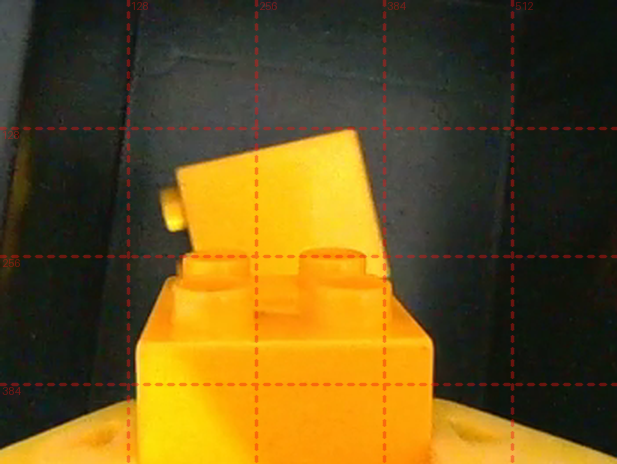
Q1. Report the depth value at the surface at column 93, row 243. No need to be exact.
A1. 15 centimetres

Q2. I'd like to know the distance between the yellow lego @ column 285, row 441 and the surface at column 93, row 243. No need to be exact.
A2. 9 centimetres

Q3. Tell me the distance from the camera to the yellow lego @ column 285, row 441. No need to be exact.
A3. 8 centimetres

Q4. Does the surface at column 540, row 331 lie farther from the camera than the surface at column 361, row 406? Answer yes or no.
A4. yes

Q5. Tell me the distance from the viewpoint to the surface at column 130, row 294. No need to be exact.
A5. 17 centimetres

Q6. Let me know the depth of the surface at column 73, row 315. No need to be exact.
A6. 14 centimetres

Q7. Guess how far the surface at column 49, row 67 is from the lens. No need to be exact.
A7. 11 centimetres

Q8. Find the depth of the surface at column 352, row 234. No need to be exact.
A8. 14 centimetres

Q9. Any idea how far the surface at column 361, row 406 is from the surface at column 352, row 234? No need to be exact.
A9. 7 centimetres

